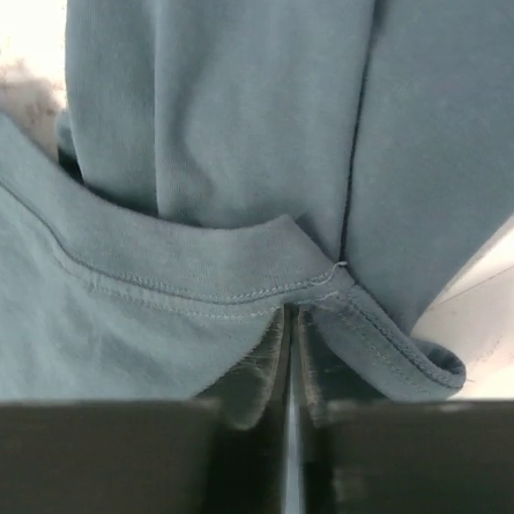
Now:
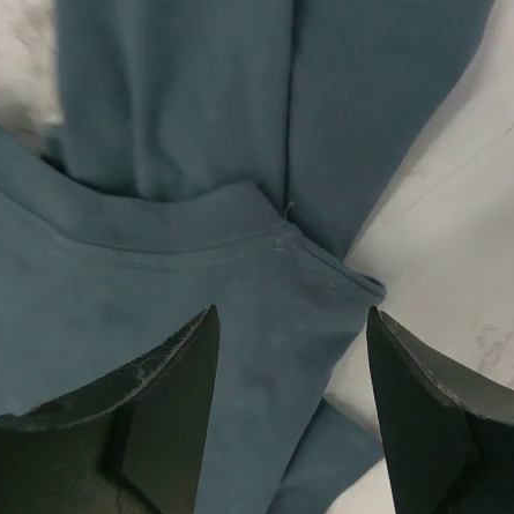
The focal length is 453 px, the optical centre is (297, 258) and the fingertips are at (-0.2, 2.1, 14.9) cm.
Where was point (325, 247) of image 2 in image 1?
[389, 311]
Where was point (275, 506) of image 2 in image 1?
out of view
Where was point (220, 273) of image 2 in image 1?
[245, 328]
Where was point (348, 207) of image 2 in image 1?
[428, 260]
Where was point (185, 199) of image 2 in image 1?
[212, 225]
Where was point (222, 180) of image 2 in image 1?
[261, 203]
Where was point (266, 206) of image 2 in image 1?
[312, 251]
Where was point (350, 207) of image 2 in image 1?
[432, 260]
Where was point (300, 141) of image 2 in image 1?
[371, 164]
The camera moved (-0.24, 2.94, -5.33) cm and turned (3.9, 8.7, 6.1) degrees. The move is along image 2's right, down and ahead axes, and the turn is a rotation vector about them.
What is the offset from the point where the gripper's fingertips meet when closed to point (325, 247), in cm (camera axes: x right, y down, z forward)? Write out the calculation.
Same point in image 1: (389, 311)
Lens distortion: small
Without the rotation = (389, 311) rotated by (-3.9, -8.7, -6.1) degrees = (326, 335)
Disparity in y = 335 − 247 = 88 px
Pixels from centre = 335 − 258 = 77 px
Depth = (focal length × move down − pixels from centre × move ahead) ÷ disparity = (453 × 2.94 − 77 × (-5.33)) ÷ 88 = (1331.82 − (-410.41)) ÷ 88 = 1742.23 ÷ 88 = 19.8 cm
Right of the camera = (x − centre x) × depth ÷ focal length = (325 − 297) × 19.8 ÷ 453 = 1.2 cm
Down from the camera = (y − centre y) × depth ÷ focal length = (247 − 258) × 19.8 ÷ 453 = -0.5 cm
Offset = (right, down, depth) − fingertips = (1.2, -0.5, 19.8) − (-0.2, 2.1, 14.9) = (1.4, -2.6, 4.9) cm
If I closed now, would that point be between the fingertips? no
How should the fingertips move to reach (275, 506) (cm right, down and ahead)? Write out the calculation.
Same point in image 1: out of view, so can't triangulate
Depth by eye ≈ 23.6 cm
Right of the camera = (x − centre x) × depth ÷ focal length = (275 − 297) × 23.6 ÷ 453 = -1.1 cm
Down from the camera = (y − centre y) × depth ÷ focal length = (506 − 258) × 23.6 ÷ 453 = 12.9 cm
Offset = (right, down, depth) − fingertips = (-1.1, 12.9, 23.6) − (-0.2, 2.1, 14.9) = (-0.9, 10.8, 8.7) cm
If I closed now, would that point be between the fingertips? no
